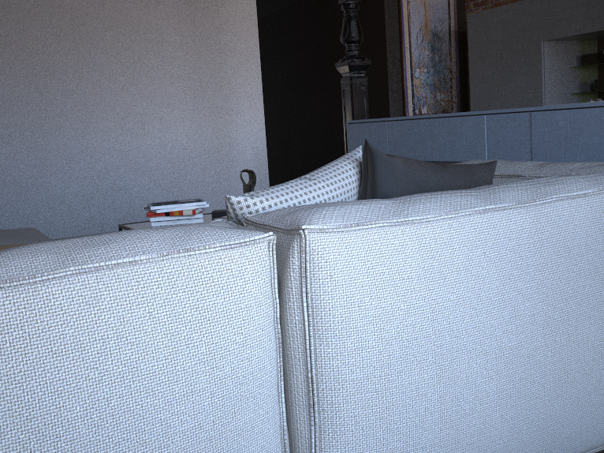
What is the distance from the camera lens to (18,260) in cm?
110

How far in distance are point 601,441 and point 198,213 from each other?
208cm

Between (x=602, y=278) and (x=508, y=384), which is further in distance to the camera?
(x=602, y=278)

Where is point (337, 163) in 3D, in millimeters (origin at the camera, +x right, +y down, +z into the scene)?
(88, -158, 1761)

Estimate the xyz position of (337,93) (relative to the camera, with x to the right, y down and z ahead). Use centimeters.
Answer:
(43, -161, 848)

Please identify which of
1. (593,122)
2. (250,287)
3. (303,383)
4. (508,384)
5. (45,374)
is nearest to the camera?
(45,374)

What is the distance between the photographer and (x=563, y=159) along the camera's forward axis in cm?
326

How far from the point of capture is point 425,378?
1.37m

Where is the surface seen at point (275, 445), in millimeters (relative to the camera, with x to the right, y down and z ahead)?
(-48, 395, 1270)

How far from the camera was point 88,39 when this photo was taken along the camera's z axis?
19.7ft

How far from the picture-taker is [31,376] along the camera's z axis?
1.03 meters

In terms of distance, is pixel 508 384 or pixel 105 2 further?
pixel 105 2

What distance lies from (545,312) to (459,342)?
0.24 metres

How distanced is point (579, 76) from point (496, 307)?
18.4ft

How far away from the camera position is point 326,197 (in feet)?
5.41

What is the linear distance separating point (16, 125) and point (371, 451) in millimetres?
5282

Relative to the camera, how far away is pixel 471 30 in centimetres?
691

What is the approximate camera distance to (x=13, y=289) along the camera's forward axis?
1044 mm

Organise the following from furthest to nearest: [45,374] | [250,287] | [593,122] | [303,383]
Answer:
[593,122], [303,383], [250,287], [45,374]

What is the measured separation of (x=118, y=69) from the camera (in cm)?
616

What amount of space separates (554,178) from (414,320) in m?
0.60

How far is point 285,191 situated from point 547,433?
0.79 m

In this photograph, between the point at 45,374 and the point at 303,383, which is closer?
the point at 45,374
